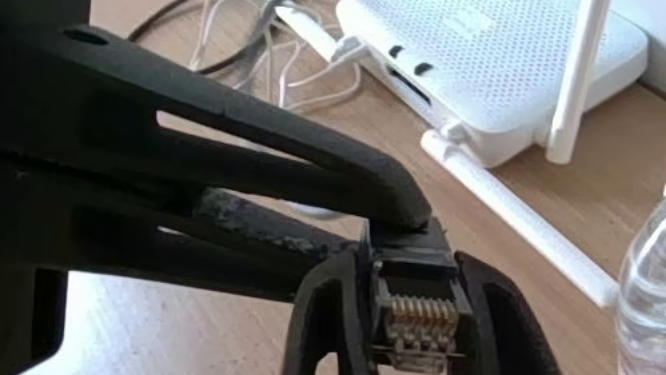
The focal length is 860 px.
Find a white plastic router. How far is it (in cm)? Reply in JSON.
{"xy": [499, 52], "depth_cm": 49.1}
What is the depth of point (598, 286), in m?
0.41
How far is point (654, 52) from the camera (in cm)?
50.8
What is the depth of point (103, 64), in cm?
14.0
